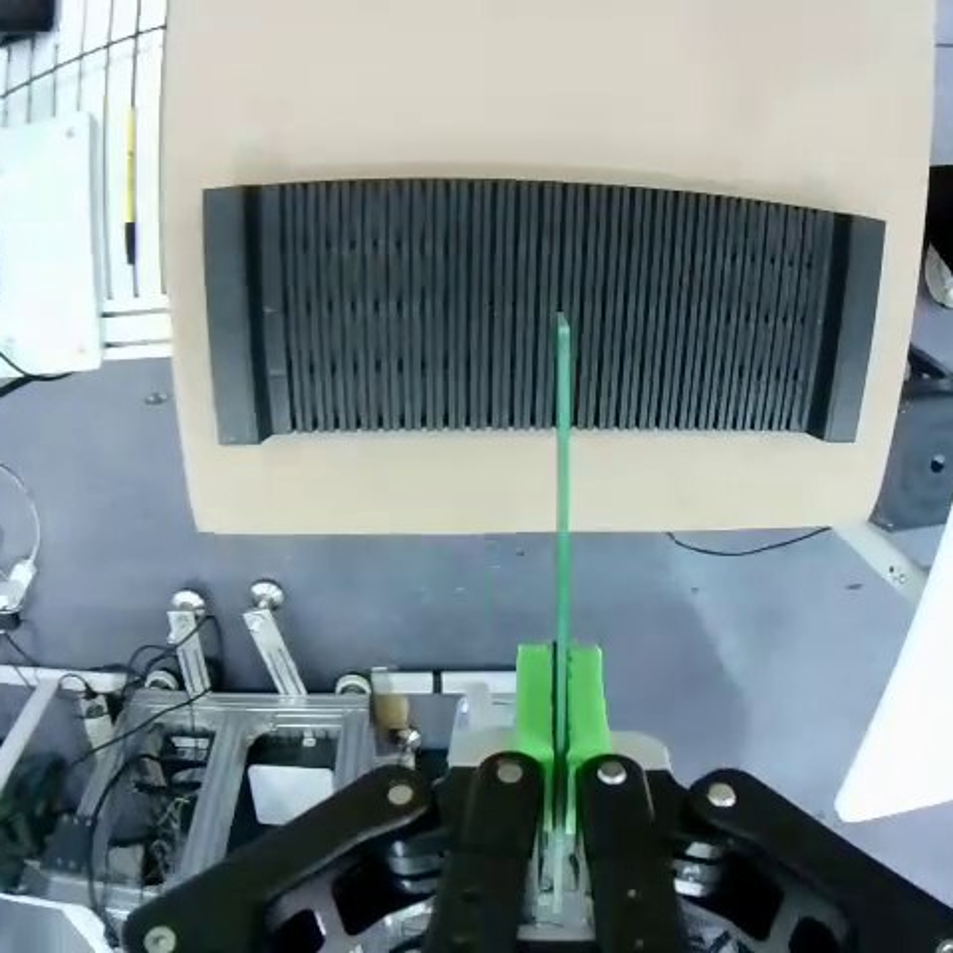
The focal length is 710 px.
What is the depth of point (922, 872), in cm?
246.6
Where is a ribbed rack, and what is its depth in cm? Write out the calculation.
Location: (411, 298)
Opposite edges: (541, 181), (542, 429)
Apparent size = sqrt((542 - 541)**2 + (429 - 181)**2) = 248 px
True size ~ 17.8 cm
Depth = focal length * true size / apparent size = 710 * 17.8 / 248 = 51.0 cm
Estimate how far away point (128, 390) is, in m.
1.308
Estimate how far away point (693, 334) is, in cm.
50.5
